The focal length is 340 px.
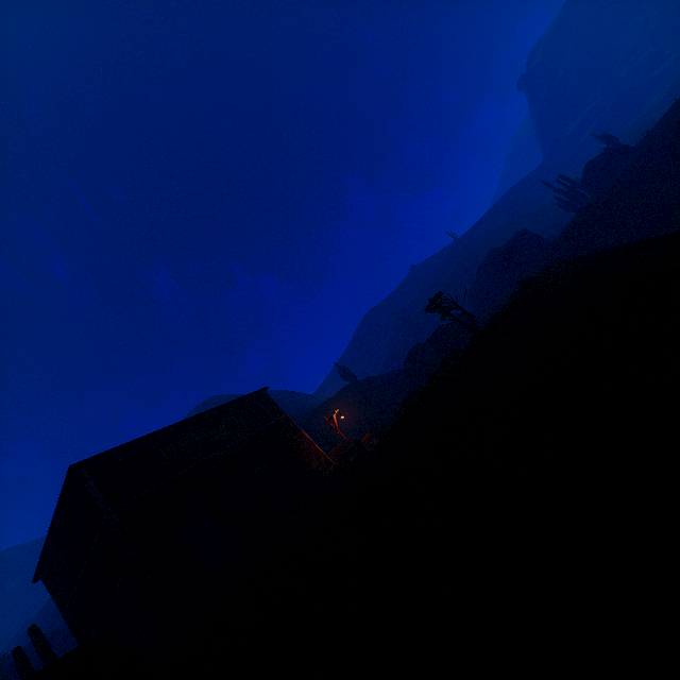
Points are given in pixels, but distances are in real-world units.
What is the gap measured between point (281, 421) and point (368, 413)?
1745cm

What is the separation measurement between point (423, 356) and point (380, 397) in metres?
7.30

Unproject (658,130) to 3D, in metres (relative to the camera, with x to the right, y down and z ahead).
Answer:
(29.89, -19.71, 31.94)

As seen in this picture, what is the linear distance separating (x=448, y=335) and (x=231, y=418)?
22.0m

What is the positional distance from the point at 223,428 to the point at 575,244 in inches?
1285

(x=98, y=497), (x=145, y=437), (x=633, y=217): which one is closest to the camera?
(x=98, y=497)

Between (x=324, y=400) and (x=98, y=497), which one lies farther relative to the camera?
(x=324, y=400)

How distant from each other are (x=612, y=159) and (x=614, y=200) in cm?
1231

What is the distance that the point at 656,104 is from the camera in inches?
2650

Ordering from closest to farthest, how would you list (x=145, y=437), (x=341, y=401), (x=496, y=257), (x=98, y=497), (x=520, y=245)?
(x=98, y=497) → (x=145, y=437) → (x=341, y=401) → (x=520, y=245) → (x=496, y=257)

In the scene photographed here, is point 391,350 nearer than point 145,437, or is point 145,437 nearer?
point 145,437

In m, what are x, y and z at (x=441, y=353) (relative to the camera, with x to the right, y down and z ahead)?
(9.74, 1.27, 32.62)

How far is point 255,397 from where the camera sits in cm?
1980

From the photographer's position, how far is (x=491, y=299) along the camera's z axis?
150 feet

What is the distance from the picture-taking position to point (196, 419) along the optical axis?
1648cm

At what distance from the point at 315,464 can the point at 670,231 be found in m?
28.8

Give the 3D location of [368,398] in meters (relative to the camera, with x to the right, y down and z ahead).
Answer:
(3.13, 6.56, 37.81)

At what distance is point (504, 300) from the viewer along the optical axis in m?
32.2

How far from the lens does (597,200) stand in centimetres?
3178

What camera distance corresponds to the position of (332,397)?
136 ft

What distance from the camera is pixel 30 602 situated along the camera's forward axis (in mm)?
70062

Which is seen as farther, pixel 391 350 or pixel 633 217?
pixel 391 350

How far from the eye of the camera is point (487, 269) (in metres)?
44.7
